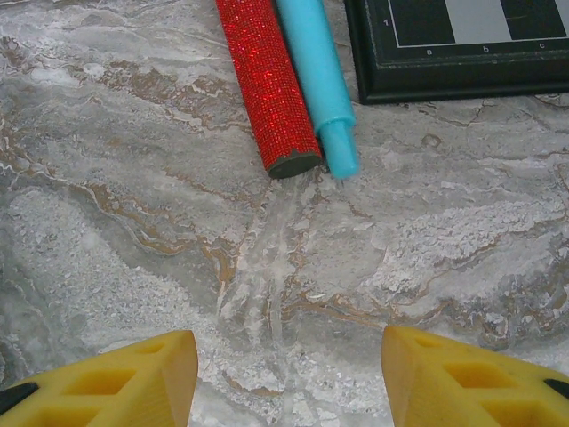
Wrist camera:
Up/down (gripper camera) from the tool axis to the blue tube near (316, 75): Up.
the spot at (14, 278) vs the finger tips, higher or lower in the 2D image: Higher.
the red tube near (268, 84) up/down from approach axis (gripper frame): 51 mm up.
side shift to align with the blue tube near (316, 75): 20 mm right.
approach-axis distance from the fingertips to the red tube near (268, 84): 177 mm.
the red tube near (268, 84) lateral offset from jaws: 12 mm left.
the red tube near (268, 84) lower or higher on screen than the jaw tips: Higher.
